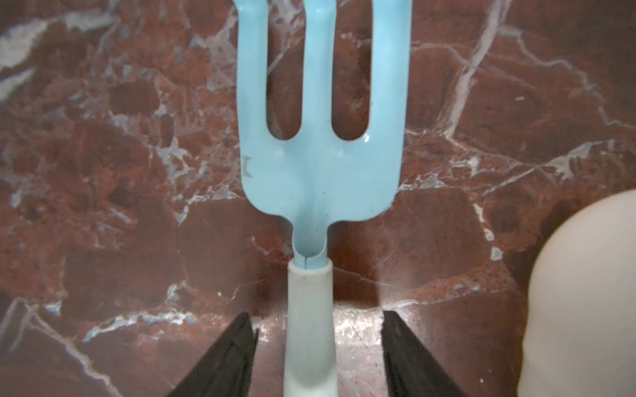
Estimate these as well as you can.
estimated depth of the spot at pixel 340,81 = 8.9 centimetres
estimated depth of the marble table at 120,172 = 9.3 centimetres
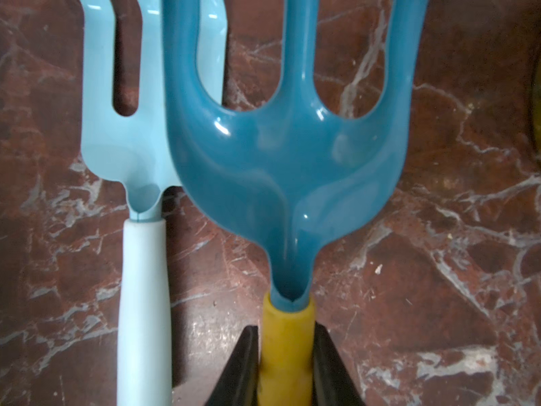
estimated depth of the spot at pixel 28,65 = 11.8 centimetres
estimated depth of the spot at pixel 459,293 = 12.8 centimetres
